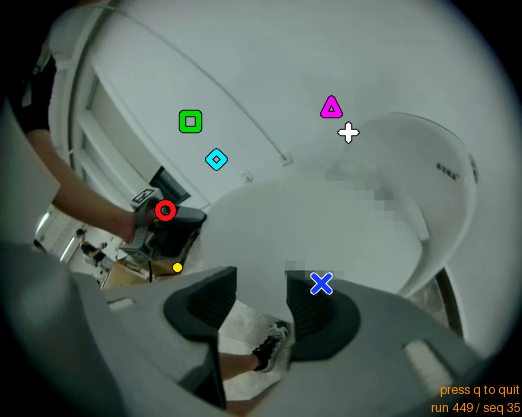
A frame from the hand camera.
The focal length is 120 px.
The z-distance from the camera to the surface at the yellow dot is 1219 mm.
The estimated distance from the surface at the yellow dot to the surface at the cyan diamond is 1297 mm.
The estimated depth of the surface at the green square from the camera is 725 mm.
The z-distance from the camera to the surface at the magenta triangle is 595 mm.
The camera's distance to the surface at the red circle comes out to 198 mm.
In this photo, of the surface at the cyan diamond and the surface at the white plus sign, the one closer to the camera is the surface at the white plus sign.
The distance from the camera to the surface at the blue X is 49 mm.
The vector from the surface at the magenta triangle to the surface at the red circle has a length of 989 mm.
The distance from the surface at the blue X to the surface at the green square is 1090 mm.
